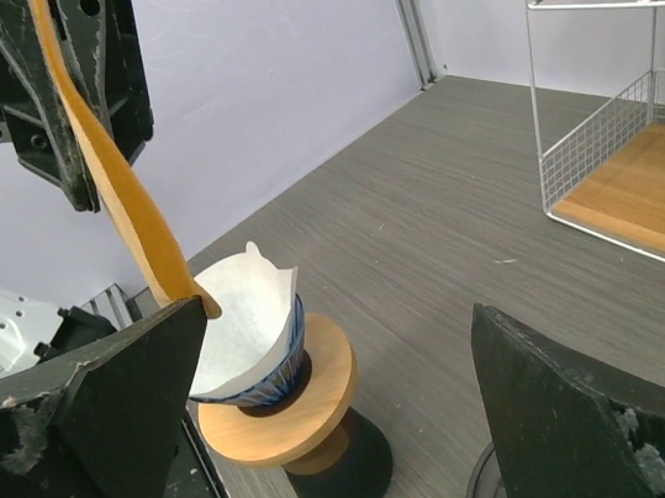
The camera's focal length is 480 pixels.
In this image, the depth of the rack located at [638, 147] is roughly 0.559 m.
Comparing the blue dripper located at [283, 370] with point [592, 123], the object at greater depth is point [592, 123].
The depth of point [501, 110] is 0.763 m.
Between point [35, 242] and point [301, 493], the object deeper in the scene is point [35, 242].
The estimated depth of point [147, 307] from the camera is 0.757 m.
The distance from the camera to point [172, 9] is 0.714 m.
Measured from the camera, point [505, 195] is 0.608 m away.
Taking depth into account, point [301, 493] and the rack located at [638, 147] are 0.530 m apart.
